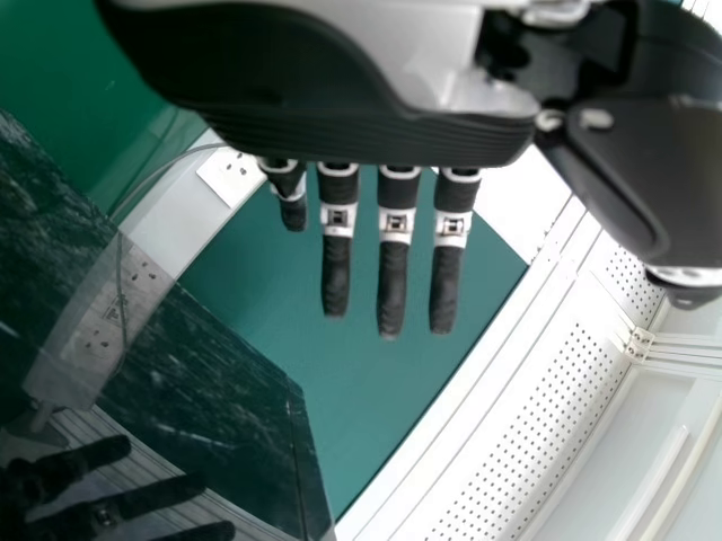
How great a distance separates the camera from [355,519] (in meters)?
0.51

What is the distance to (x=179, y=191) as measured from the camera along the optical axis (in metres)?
0.50

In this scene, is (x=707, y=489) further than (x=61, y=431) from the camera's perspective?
Yes

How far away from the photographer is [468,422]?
0.55 metres

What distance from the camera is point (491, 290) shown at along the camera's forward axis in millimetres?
599

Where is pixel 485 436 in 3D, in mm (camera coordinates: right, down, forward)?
(153, 234, 548)

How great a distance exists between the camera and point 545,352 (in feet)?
1.90

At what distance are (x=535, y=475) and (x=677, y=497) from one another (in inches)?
7.76

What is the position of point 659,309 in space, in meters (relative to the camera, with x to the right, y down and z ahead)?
(0.468, 0.081, 0.626)

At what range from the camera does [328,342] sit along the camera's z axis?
0.55 m

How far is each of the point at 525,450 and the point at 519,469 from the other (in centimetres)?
2.8

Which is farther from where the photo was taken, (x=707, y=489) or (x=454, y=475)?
(x=454, y=475)

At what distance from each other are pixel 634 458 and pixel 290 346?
47.4 cm

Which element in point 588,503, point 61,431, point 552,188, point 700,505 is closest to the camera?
point 61,431

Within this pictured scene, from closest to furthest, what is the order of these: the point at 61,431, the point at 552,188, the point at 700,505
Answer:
the point at 61,431 → the point at 700,505 → the point at 552,188

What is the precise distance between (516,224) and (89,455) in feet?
1.98

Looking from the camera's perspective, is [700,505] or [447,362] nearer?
[700,505]

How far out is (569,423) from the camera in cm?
56.5

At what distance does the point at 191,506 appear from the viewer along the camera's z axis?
97 millimetres

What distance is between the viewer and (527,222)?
2.033 ft

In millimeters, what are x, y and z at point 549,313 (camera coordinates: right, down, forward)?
(254, 77, 595)

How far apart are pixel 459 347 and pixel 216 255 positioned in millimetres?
335

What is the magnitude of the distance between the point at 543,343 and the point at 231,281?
420 mm
